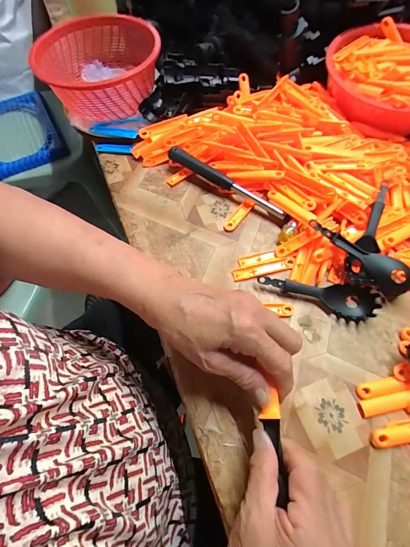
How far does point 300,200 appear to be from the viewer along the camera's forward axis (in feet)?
1.191

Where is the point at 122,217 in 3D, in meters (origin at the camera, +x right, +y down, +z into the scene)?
(-0.110, -0.073, 0.386)

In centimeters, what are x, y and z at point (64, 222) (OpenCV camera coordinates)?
(-13.7, -5.0, 28.4)

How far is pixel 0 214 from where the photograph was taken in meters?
0.275

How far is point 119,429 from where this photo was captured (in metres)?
0.258

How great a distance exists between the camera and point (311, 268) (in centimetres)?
33.4

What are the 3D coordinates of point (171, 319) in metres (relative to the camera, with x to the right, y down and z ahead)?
(-0.027, 0.037, 0.236)

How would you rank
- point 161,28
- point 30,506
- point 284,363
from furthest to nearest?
point 161,28, point 284,363, point 30,506

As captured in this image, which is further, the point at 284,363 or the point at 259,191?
the point at 259,191

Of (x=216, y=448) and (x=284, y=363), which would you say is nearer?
(x=284, y=363)

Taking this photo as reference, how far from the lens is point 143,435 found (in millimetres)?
270

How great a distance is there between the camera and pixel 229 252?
358mm

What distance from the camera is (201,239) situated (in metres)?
0.370

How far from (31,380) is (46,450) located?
0.045 m

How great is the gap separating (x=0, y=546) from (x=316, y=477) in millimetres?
183

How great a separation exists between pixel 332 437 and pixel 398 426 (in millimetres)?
59

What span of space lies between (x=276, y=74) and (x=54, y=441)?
553 mm

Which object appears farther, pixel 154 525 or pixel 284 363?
pixel 154 525

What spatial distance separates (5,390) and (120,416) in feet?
0.375

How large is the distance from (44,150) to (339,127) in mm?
809

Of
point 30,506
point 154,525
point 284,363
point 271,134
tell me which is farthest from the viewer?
point 271,134

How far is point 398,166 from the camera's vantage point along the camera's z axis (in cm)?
37.2

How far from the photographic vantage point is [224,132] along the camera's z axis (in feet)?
1.312
